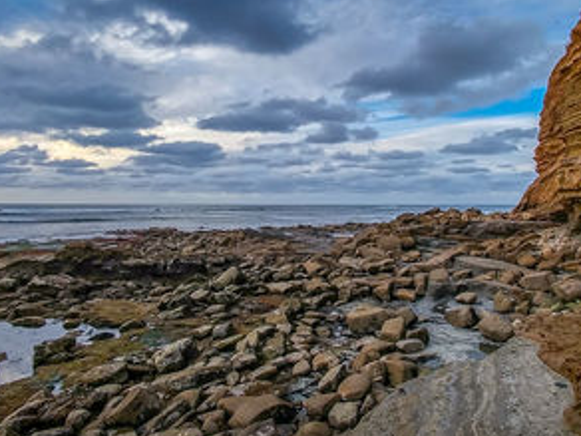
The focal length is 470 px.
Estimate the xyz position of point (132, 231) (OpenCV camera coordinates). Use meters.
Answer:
(-13.07, 1.12, 40.85)

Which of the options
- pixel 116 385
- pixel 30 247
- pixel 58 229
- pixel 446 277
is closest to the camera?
pixel 116 385

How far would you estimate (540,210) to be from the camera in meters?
19.3

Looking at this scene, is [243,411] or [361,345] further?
[361,345]

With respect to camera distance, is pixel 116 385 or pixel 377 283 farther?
pixel 377 283

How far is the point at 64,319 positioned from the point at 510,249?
13339 mm

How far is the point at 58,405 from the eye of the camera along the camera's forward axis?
6.57 metres

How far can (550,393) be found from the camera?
15.2 ft

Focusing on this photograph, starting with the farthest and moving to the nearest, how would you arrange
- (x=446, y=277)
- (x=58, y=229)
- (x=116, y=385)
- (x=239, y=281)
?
(x=58, y=229) > (x=239, y=281) > (x=446, y=277) > (x=116, y=385)

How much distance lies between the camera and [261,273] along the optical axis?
15.2 metres

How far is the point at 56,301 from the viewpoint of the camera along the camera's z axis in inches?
540

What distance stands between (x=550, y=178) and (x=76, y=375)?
745 inches

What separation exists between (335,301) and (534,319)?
15.1 feet

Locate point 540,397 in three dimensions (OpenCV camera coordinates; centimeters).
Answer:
(257, 183, 460)

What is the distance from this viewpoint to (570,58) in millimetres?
17002

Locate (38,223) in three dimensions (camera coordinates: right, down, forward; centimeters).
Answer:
(-2703, 56, 5367)

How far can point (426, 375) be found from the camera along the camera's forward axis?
19.8 feet

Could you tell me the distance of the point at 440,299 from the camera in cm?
1076

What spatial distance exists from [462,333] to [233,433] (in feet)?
15.6

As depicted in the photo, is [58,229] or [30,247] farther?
[58,229]

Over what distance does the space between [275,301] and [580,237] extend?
10840 millimetres

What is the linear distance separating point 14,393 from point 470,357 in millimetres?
6900

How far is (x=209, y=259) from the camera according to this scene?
19.3m
